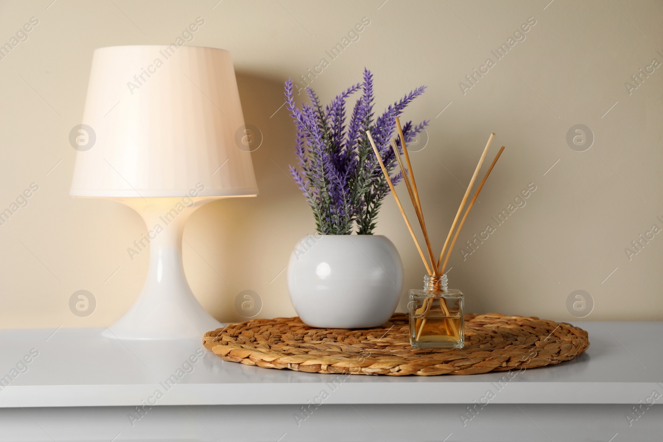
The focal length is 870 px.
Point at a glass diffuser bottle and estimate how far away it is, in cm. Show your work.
Location: (436, 315)
Edge pixels: (433, 276), (439, 348)
Apparent size = √((439 − 433)² + (348 − 276)²) = 72 px
Real size ≈ 6.8 cm
Depth = focal length × real size / apparent size = 870 × 6.8 / 72 = 82.2 cm
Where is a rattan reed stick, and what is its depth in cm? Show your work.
Location: (453, 242)
Edge pixels: (417, 339), (502, 146)
Apparent size = √((502 − 417)² + (339 − 146)²) = 211 px
Real size ≈ 19.8 cm
Depth = focal length × real size / apparent size = 870 × 19.8 / 211 = 81.6 cm
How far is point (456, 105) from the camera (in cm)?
104.6
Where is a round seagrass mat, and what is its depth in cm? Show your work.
Location: (396, 348)
Edge pixels: (205, 345), (587, 345)
Apparent size = 587 − 205 = 382 px
Real size ≈ 35.5 cm
Depth = focal length × real size / apparent size = 870 × 35.5 / 382 = 80.9 cm
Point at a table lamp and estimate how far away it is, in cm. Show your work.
Location: (163, 163)
Edge pixels: (161, 46), (165, 338)
Apparent size = √((165 − 161)² + (338 − 46)²) = 292 px
Real size ≈ 30.1 cm
Depth = focal length × real size / apparent size = 870 × 30.1 / 292 = 89.7 cm
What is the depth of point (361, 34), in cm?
104.0
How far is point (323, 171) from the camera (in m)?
0.89
